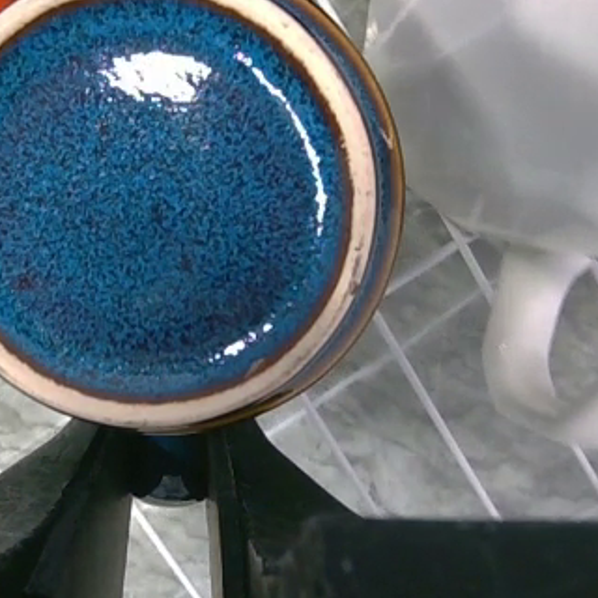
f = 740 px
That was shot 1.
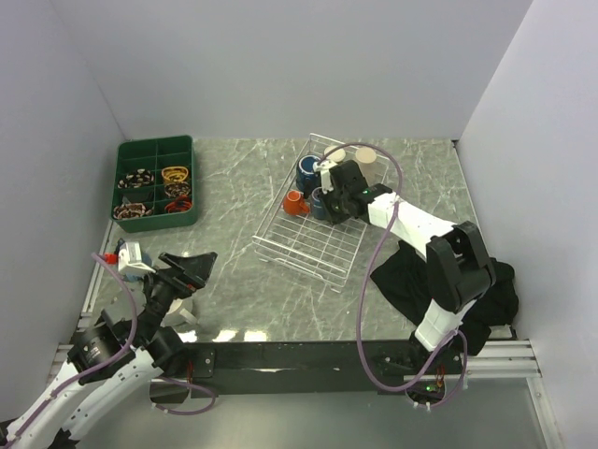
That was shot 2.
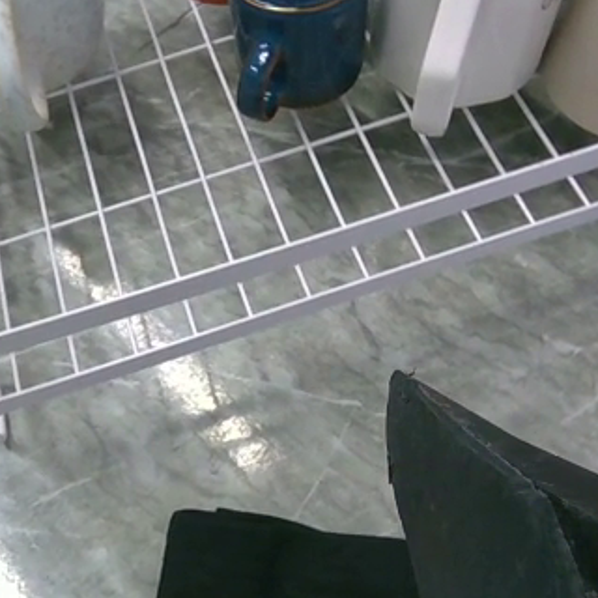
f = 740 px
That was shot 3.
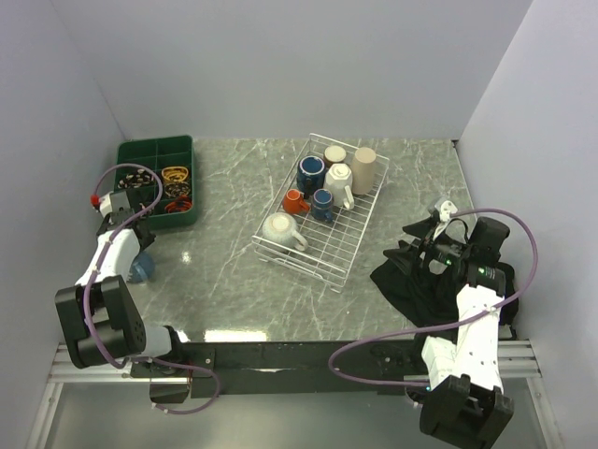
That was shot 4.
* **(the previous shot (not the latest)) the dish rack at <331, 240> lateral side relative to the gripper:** Right
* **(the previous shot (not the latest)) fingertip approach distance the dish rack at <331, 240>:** 0.103 metres
